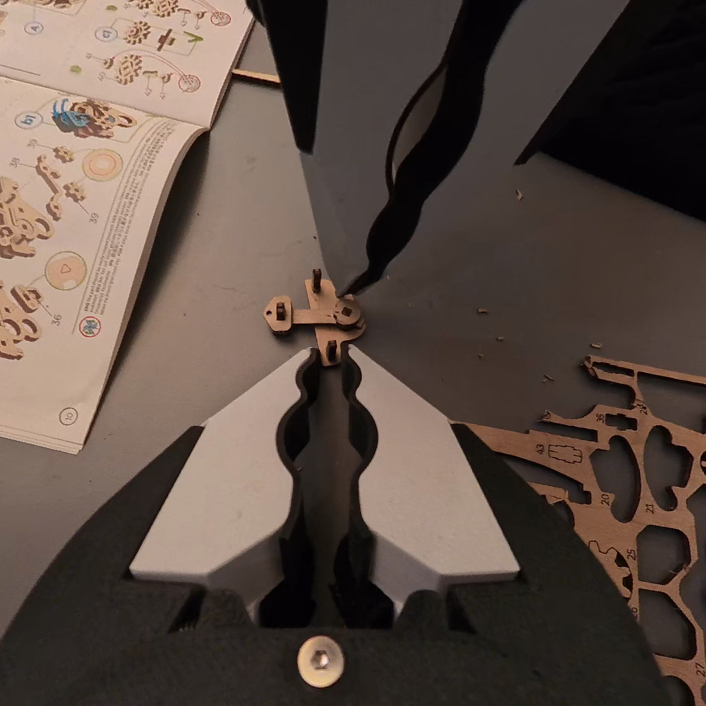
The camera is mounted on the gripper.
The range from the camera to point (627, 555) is 14 centimeters.
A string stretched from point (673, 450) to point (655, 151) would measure 13 centimeters.
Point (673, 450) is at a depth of 16 centimeters.
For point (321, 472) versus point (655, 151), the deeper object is point (655, 151).
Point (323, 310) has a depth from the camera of 16 centimeters.
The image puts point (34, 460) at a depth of 13 centimeters.
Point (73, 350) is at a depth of 14 centimeters.
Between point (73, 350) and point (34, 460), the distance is 4 centimeters.
